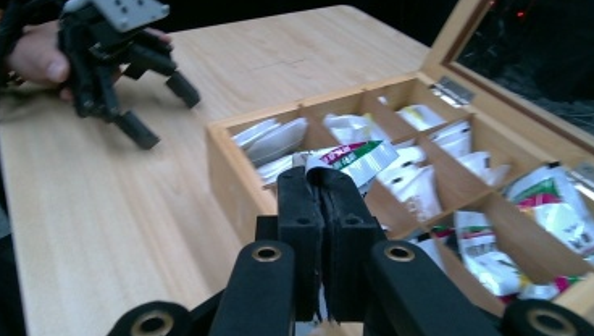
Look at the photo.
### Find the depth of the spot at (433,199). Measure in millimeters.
274

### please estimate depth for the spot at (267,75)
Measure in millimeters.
472

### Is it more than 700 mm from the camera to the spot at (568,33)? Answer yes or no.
Yes.

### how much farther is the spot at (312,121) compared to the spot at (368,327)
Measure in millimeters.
206

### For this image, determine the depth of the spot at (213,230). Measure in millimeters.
285

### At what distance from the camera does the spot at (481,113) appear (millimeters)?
317

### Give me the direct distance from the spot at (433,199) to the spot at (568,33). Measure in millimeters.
1717

